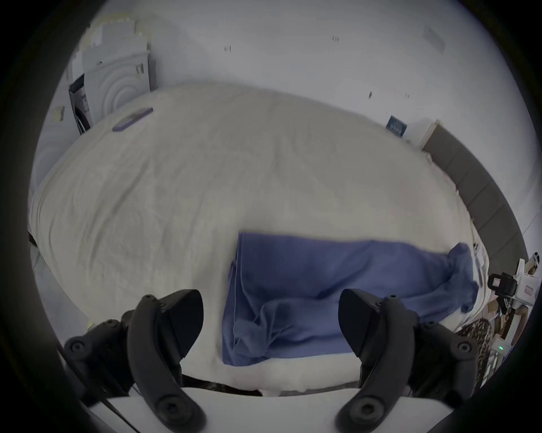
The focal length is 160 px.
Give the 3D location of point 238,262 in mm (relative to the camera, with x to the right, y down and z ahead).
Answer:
(-37, 51, 173)

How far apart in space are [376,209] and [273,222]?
219mm

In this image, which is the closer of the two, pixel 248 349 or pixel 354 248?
pixel 248 349

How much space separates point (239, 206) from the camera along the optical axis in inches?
8.62

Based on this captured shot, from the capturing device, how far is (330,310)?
158 millimetres

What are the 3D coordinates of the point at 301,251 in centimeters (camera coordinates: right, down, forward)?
(3.9, 4.4, 19.7)

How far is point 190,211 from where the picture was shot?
0.655ft

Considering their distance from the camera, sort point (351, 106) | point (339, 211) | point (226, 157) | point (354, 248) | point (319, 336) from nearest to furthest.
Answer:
point (319, 336) < point (354, 248) < point (339, 211) < point (226, 157) < point (351, 106)

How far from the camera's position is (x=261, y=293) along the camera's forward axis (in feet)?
0.53

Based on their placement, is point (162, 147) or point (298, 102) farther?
point (298, 102)

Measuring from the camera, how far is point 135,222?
0.17m

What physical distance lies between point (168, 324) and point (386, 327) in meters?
0.10

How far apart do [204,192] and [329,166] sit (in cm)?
25.4

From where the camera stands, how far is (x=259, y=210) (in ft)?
0.73

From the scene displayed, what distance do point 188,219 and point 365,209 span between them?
11.74 inches

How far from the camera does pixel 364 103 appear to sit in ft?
2.60

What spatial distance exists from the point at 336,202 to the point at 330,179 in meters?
0.06

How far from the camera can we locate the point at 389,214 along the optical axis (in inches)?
11.02

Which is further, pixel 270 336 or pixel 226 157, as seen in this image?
pixel 226 157

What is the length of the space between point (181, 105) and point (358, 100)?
1060 mm

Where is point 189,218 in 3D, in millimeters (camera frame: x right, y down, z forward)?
(-108, 2, 194)

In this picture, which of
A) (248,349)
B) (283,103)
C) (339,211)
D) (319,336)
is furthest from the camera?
(283,103)

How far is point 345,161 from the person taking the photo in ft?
1.15
